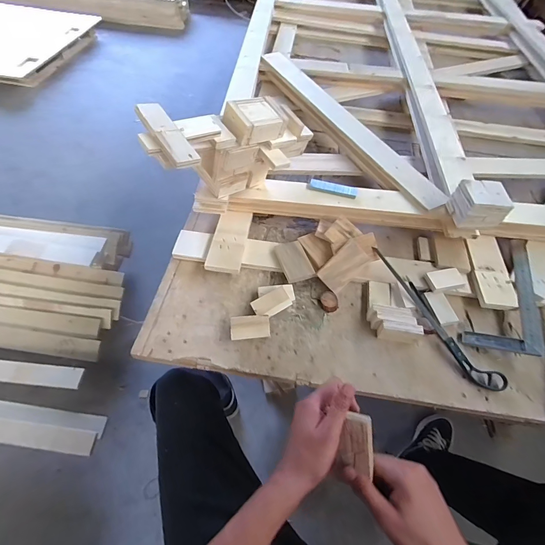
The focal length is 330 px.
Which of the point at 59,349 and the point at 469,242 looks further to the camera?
the point at 59,349

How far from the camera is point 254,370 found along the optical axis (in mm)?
573

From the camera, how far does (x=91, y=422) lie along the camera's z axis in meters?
1.011

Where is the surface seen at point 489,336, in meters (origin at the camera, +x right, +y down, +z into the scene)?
(0.401, 0.118, 0.603)

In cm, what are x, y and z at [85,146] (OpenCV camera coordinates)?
(-124.9, -83.7, 217.0)

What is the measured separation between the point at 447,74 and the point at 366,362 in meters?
1.208

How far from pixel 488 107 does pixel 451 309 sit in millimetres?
915

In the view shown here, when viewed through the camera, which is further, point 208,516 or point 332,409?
point 208,516

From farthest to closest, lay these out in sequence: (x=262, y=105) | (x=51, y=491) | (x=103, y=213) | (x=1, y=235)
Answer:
(x=103, y=213)
(x=1, y=235)
(x=51, y=491)
(x=262, y=105)

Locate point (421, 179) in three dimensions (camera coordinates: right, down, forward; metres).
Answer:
(0.352, -0.219, 0.769)

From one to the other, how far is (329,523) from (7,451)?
1.062 meters

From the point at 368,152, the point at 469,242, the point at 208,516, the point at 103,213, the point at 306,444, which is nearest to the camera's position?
the point at 306,444

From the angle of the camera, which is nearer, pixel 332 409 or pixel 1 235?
pixel 332 409

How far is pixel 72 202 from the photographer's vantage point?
6.323 ft

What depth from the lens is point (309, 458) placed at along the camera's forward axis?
38.2 cm

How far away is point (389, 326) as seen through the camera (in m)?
0.593

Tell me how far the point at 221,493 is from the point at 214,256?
429mm

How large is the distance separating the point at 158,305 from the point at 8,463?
3.089 ft

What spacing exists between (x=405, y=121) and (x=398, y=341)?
780mm

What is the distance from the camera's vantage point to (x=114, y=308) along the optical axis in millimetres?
1226

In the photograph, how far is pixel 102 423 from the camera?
1.023 m

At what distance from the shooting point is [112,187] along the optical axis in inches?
78.73

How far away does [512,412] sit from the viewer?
1.775 ft
